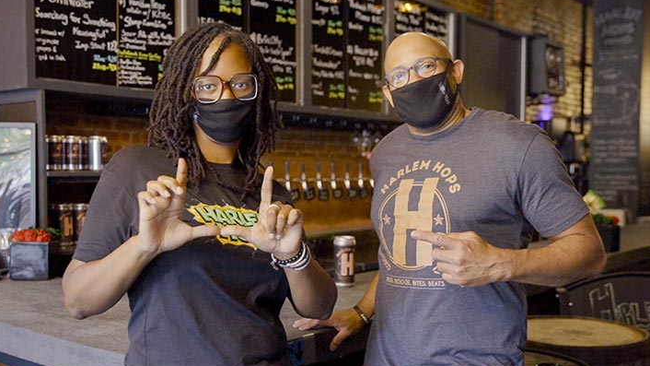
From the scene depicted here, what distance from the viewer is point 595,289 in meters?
2.92

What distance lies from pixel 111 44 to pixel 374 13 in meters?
2.21

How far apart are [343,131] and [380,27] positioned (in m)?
0.82

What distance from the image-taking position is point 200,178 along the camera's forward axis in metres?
1.44

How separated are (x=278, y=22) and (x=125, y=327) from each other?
2.72 metres

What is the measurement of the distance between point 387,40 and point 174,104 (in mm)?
3762

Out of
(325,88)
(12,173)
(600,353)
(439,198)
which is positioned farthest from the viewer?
(325,88)

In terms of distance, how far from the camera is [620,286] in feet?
9.47

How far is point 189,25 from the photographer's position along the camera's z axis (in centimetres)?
364

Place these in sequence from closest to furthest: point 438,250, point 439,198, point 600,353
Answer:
1. point 438,250
2. point 439,198
3. point 600,353

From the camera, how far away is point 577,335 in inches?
92.8

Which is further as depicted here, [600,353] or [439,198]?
[600,353]

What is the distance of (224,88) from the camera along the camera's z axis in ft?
4.75

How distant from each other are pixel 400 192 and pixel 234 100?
0.50 metres

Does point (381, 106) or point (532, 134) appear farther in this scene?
point (381, 106)

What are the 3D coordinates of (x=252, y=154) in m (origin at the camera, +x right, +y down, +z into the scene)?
(-0.17, -0.07, 1.60)

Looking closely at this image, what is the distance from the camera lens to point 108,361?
1.64m

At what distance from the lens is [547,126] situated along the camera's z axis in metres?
7.92

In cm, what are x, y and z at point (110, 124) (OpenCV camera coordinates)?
(-115, -31, 369)

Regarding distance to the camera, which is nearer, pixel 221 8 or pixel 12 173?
pixel 12 173

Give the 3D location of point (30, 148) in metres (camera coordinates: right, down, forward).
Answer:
(-1.28, -0.15, 2.99)

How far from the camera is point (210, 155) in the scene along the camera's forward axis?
151cm

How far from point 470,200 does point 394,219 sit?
8.2 inches
